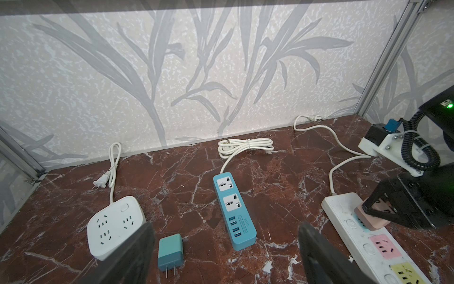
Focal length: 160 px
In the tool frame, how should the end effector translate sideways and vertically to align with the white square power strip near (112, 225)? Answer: Left by 23.1 cm, down by 20.3 cm.
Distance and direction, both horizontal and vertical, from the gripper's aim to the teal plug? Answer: Left by 9.6 cm, down by 21.7 cm.
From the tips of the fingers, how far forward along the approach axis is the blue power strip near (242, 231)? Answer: 14.2 cm.
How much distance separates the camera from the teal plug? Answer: 28.3 cm.
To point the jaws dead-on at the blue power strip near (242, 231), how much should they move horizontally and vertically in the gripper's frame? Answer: Right by 3.3 cm, down by 19.8 cm.
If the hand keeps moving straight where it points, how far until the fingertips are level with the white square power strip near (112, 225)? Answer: 16.1 cm.
